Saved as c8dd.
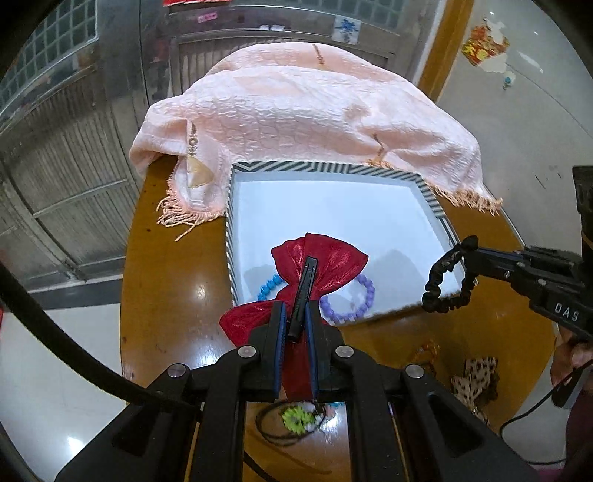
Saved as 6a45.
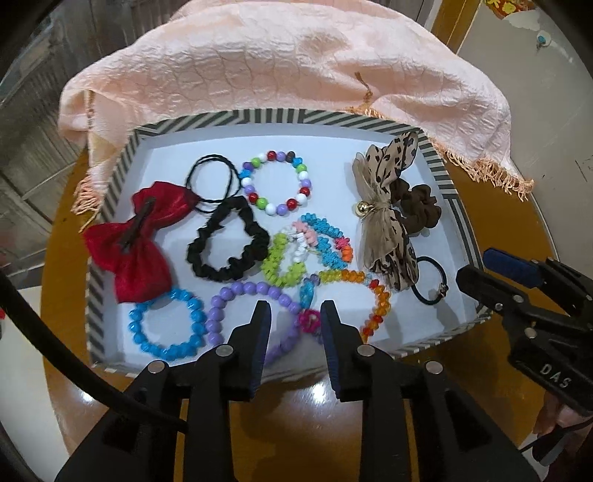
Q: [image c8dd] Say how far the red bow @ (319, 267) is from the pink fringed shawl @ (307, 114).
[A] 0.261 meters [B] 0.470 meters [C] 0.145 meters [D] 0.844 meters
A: [A]
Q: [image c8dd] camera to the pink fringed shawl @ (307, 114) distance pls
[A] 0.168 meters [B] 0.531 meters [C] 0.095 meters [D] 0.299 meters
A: [D]
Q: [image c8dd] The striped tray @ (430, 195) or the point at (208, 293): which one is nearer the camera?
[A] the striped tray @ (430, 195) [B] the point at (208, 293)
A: [B]
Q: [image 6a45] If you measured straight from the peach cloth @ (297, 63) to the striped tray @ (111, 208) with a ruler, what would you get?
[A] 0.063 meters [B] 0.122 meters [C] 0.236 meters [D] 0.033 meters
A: [C]
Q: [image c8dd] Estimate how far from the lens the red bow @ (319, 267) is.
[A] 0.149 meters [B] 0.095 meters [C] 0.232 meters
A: [A]
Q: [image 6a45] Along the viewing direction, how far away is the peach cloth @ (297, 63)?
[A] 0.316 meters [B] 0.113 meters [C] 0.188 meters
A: [C]
